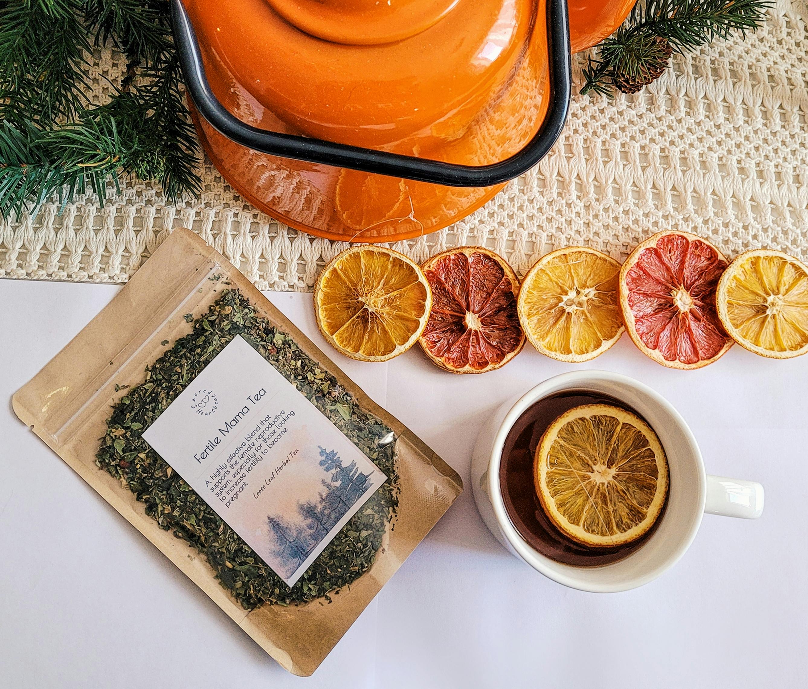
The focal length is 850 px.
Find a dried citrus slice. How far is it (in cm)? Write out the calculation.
Position in the image: (601, 475)
Edge pixels: (578, 407), (624, 544)
Apparent size = √((624 − 578)² + (544 − 407)²) = 145 px
True size ≈ 6.1 cm
Depth = focal length × true size / apparent size = 850 × 6.1 / 145 = 35.8 cm
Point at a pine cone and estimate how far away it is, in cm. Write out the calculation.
Position in the image: (647, 68)
Edge pixels: (622, 91), (670, 46)
Apparent size = √((670 − 622)² + (91 − 46)²) = 66 px
True size ≈ 3.1 cm
Depth = focal length × true size / apparent size = 850 × 3.1 / 66 = 39.9 cm
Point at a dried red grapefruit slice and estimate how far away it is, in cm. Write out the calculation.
Position in the image: (674, 299)
Edge pixels: (662, 232), (686, 367)
Apparent size = √((686 − 662)² + (367 − 232)²) = 137 px
True size ≈ 6.4 cm
Depth = focal length × true size / apparent size = 850 × 6.4 / 137 = 39.7 cm
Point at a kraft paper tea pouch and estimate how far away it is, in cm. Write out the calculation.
Position in the image: (240, 449)
Edge pixels: (98, 317), (379, 588)
Apparent size = √((379 − 98)² + (588 − 317)²) = 390 px
True size ≈ 17.8 cm
Depth = focal length × true size / apparent size = 850 × 17.8 / 390 = 38.8 cm
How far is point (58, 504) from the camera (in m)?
0.384
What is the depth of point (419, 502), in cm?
38.8
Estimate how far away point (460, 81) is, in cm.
31.6
